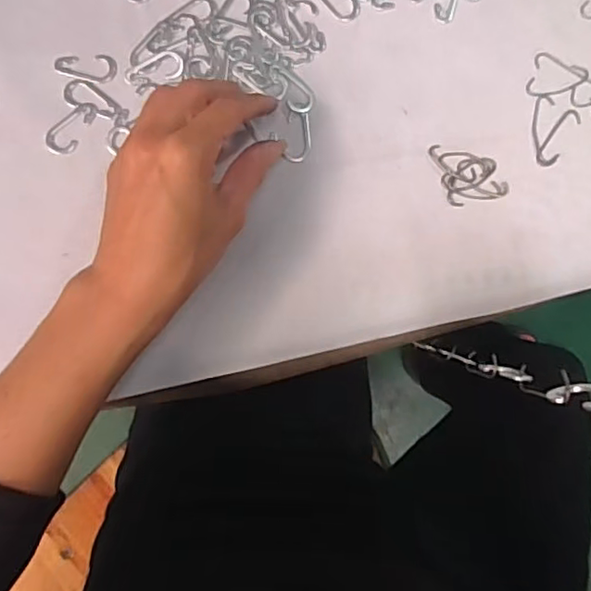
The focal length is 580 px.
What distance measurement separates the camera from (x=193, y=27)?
0.346 meters

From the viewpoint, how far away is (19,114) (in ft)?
1.140

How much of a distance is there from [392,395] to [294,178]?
84.6 centimetres

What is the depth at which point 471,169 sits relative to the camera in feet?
1.143

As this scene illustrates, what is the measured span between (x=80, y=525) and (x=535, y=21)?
1.685ft

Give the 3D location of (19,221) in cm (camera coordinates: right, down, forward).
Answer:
(-16.6, -4.6, 35.3)

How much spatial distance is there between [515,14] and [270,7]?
0.515 ft

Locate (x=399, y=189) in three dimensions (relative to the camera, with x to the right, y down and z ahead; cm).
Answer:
(6.4, -6.6, 34.8)

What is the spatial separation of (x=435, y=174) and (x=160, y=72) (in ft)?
0.595

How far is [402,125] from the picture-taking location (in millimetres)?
348

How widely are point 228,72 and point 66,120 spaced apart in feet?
0.338

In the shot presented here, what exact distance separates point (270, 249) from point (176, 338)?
0.074 metres

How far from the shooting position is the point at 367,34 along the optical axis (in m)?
0.349

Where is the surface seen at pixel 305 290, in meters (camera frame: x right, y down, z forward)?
(0.006, -0.005, 0.344)

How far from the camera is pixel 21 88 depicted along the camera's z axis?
1.137ft

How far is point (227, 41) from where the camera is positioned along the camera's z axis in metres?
0.345

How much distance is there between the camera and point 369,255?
13.63 inches

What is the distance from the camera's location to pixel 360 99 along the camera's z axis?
1.143 feet
